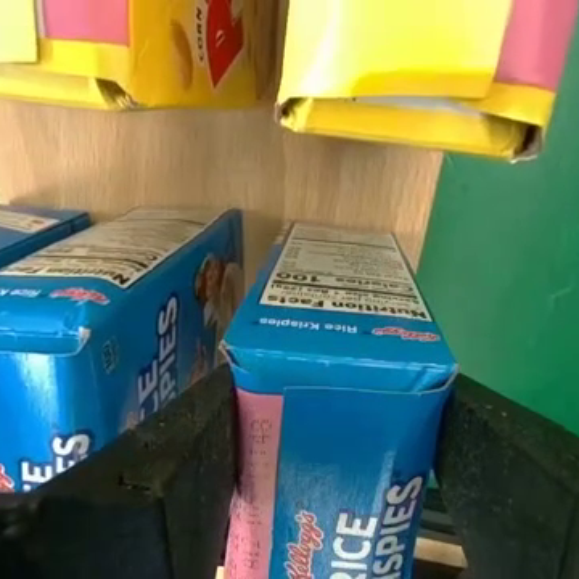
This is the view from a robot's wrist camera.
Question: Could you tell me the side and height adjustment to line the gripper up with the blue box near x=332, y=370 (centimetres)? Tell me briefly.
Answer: Shift 0.2 cm to the left and 1.3 cm up.

